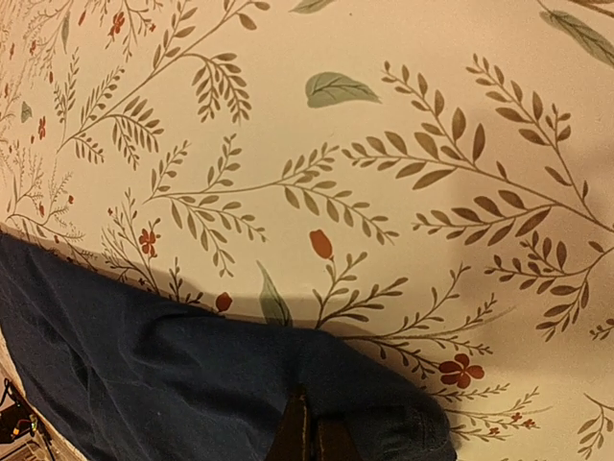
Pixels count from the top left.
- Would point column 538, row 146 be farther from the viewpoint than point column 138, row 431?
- No.
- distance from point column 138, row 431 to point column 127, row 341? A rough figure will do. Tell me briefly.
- The distance of point column 138, row 431 from point column 127, row 341 is about 3 inches.
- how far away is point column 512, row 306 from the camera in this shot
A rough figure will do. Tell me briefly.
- From the lens, point column 512, row 306 is about 3 inches away.
